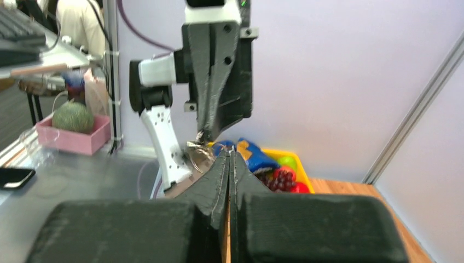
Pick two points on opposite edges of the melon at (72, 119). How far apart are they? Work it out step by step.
Physical size ≈ 9.9 cm
Edges: (71, 131), (76, 102)
Apparent size = √((76 - 71)² + (131 - 102)²) = 29 px
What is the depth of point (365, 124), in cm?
86.1
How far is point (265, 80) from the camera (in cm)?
76.4
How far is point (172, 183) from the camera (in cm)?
53.1
